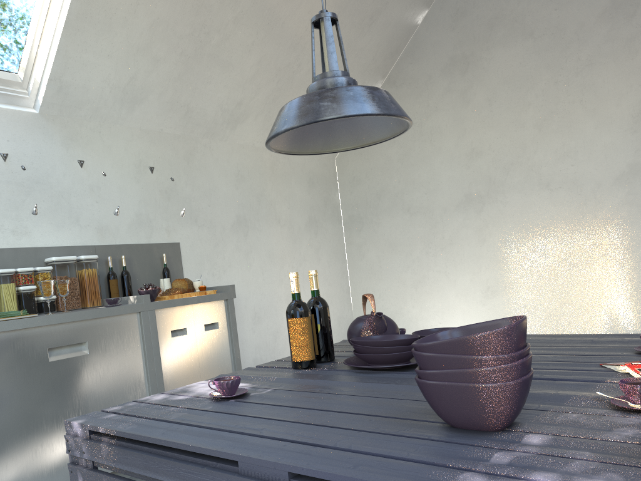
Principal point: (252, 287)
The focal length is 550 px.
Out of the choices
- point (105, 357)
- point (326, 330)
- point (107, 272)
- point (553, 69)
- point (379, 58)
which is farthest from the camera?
point (379, 58)

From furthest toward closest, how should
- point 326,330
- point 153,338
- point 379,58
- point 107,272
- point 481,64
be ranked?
point 379,58
point 481,64
point 107,272
point 153,338
point 326,330

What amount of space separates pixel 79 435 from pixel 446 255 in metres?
4.61

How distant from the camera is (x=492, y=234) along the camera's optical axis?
5.06 m

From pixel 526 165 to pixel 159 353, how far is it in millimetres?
3619

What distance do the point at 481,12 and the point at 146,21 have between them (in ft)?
10.4

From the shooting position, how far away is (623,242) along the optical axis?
439 cm

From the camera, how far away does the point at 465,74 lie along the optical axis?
5.10 m

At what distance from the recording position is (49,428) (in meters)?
2.93

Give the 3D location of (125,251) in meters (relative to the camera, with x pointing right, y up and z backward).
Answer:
(-0.93, 0.26, -4.00)

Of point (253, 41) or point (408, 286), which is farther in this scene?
point (408, 286)

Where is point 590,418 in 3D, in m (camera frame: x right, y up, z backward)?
(0.65, -0.25, -1.06)

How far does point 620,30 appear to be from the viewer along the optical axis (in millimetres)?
4273

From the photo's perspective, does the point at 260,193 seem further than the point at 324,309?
Yes

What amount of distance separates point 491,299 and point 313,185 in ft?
6.86

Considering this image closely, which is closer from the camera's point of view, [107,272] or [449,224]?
[107,272]

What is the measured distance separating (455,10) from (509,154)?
1.46 meters

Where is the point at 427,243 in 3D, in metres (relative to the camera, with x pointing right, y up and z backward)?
(1.76, 0.44, -5.50)

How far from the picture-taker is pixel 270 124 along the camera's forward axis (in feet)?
16.6

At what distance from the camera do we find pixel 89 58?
355cm

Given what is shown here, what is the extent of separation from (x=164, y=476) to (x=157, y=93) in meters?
3.42

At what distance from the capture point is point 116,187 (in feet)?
13.1

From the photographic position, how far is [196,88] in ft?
13.9
